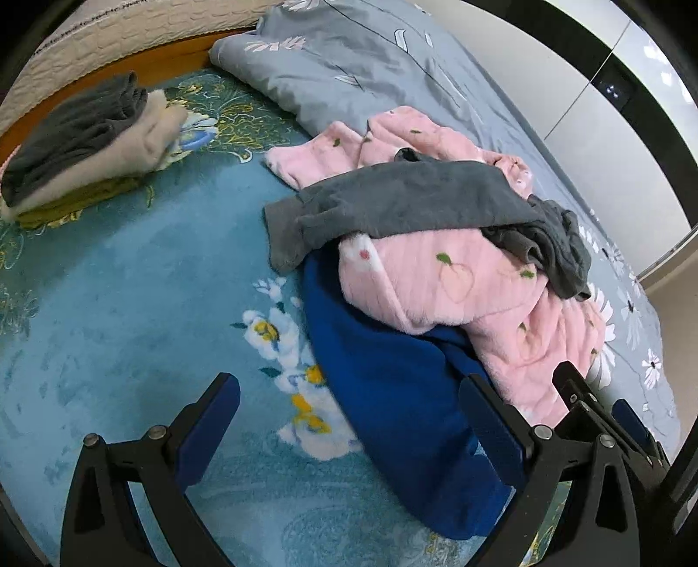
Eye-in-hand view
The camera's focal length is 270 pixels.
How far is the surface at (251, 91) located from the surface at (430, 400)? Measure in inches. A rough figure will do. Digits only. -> 28
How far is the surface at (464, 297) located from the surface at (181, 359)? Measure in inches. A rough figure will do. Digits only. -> 11
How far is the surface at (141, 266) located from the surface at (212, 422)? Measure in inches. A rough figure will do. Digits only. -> 11
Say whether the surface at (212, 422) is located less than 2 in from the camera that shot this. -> no
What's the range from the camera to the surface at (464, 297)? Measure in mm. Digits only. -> 231
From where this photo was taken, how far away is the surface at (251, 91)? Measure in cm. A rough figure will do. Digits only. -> 47
